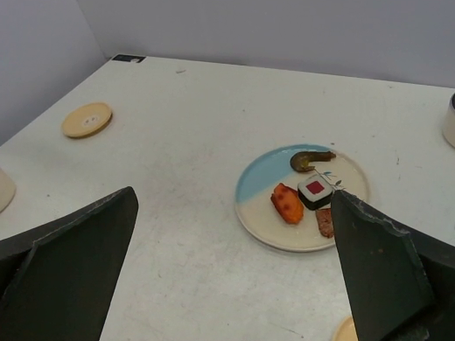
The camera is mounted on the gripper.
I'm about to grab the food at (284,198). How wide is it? 3.6cm.
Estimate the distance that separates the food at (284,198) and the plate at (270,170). 8.7cm.
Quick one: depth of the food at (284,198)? 50.4cm.
